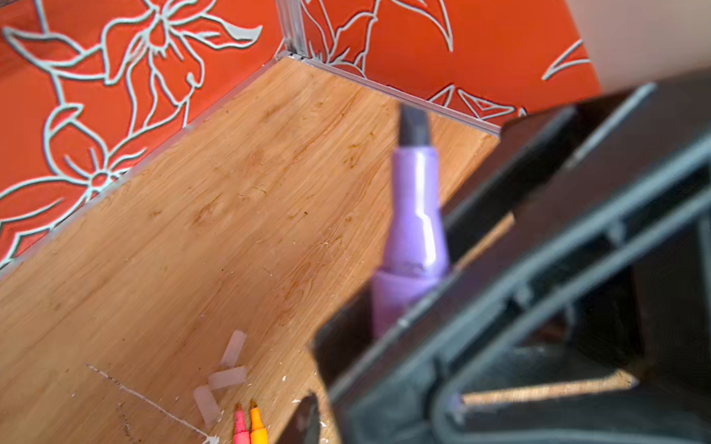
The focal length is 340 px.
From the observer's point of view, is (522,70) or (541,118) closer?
(541,118)

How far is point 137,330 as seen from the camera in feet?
1.37

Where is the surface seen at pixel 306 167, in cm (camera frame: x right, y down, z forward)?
(-7.5, -8.1, 54.8)

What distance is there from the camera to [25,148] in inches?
18.38

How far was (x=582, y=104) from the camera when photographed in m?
0.07

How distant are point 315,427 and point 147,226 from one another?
0.51m

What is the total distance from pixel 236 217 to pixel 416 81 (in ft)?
1.42

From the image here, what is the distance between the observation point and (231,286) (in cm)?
44.2

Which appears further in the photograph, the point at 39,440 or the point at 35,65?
the point at 35,65

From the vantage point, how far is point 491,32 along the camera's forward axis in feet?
1.77

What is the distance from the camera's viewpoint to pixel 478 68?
0.59m

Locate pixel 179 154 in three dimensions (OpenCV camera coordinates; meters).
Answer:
(-0.287, -0.105, 0.579)

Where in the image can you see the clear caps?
(226, 377)

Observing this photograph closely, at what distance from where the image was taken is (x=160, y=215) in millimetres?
511

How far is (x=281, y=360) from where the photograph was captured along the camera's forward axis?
389mm

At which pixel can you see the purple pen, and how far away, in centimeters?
(411, 240), 5.7 centimeters

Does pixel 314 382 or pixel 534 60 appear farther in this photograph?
pixel 534 60

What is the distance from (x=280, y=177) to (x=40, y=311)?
329mm

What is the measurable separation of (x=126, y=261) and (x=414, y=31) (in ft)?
1.88
